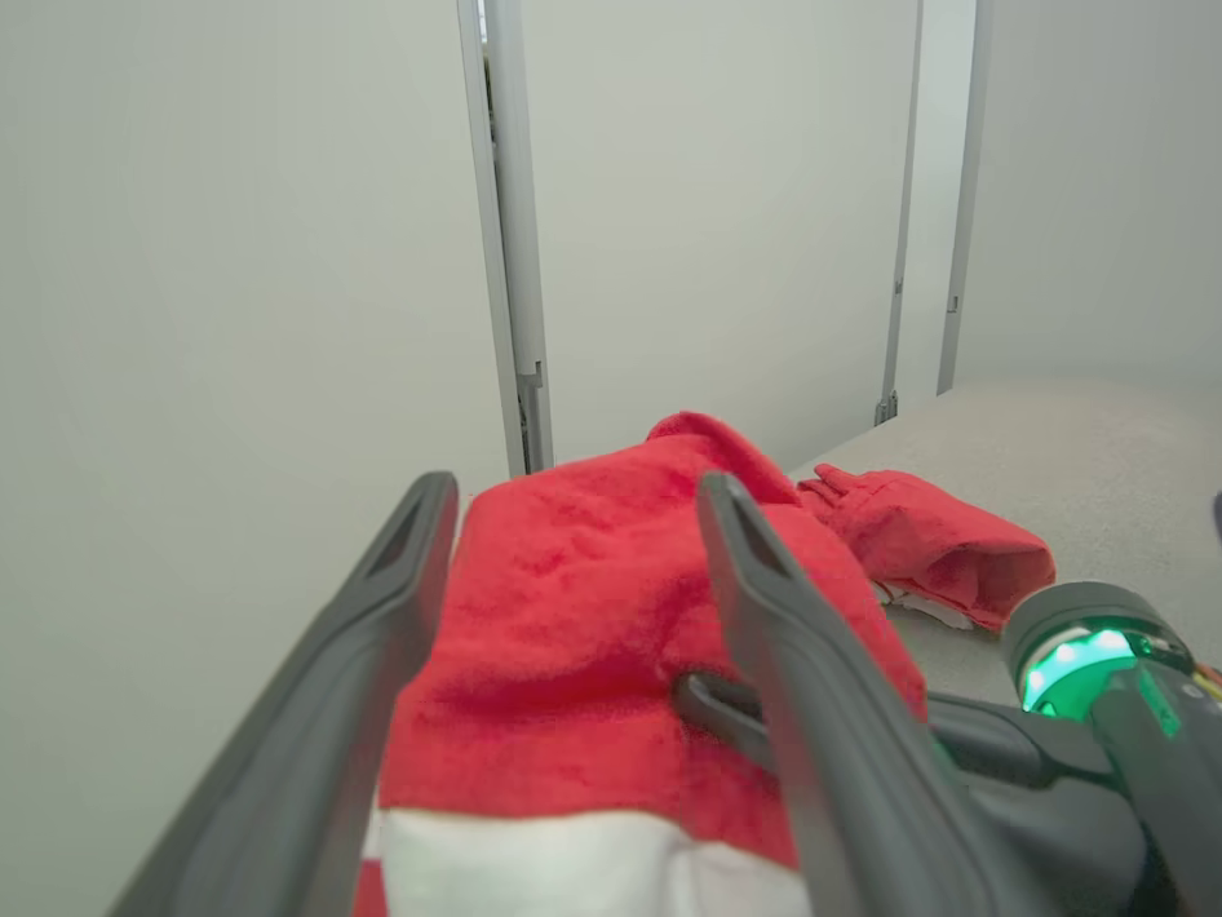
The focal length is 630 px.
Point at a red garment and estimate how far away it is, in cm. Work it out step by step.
Position in the image: (943, 550)
Edges: (902, 587), (945, 492)
Apparent span = sqrt((945 - 902)^2 + (587 - 492)^2) = 104 px
Real span ≈ 7.6 cm
Depth = focal length * real span / apparent span = 630 * 7.6 / 104 = 46.0 cm
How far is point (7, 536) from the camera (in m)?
0.462
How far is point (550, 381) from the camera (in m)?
0.803
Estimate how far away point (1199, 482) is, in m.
0.651
